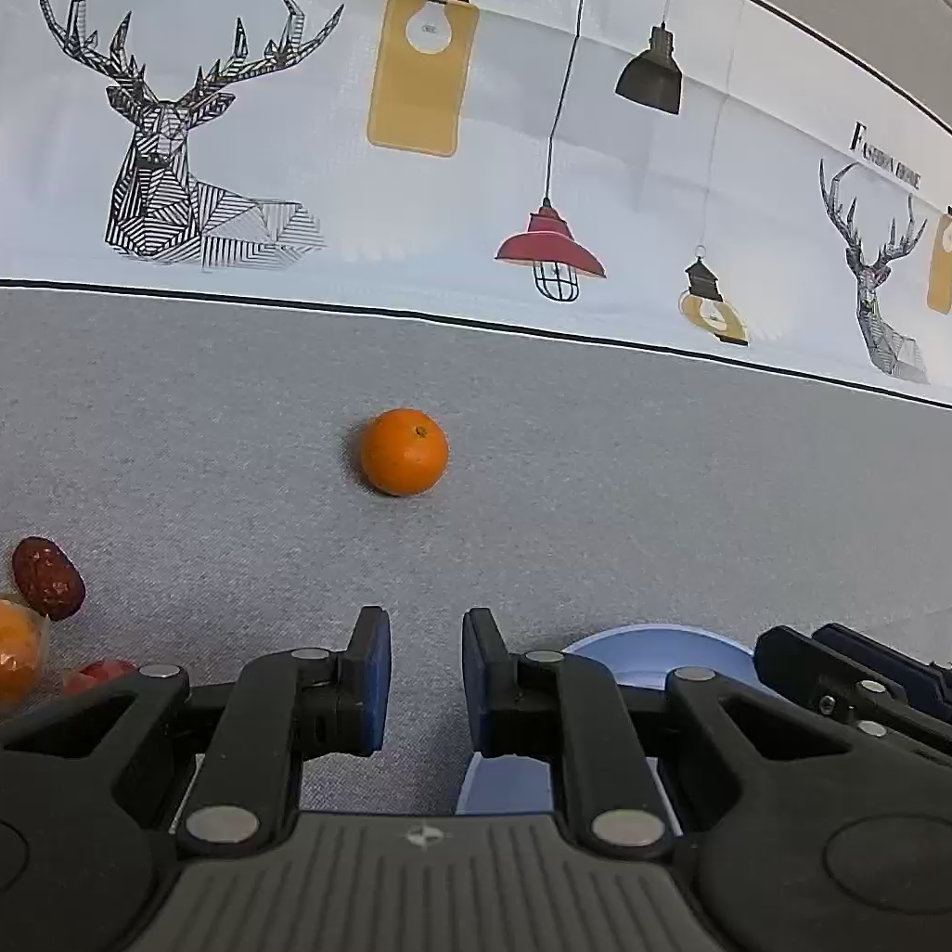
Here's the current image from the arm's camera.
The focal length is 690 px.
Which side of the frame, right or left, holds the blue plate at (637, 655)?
right

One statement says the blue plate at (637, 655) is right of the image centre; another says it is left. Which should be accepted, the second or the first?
the first

